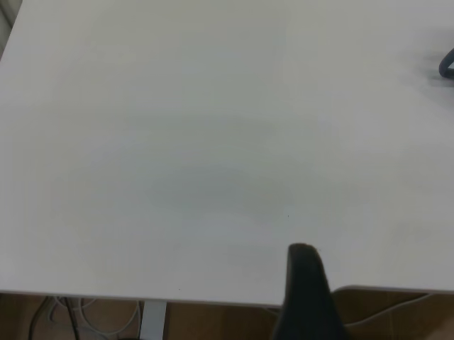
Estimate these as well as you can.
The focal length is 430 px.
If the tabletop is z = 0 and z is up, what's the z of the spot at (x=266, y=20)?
0.0 cm
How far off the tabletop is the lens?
46.6 cm
